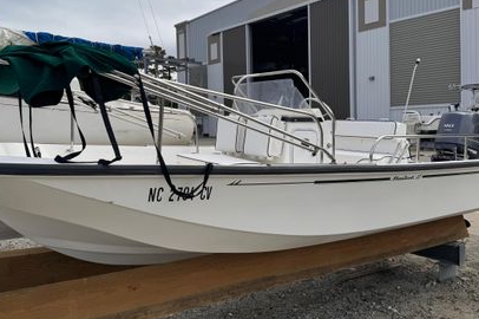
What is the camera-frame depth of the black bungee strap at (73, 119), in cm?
241.4
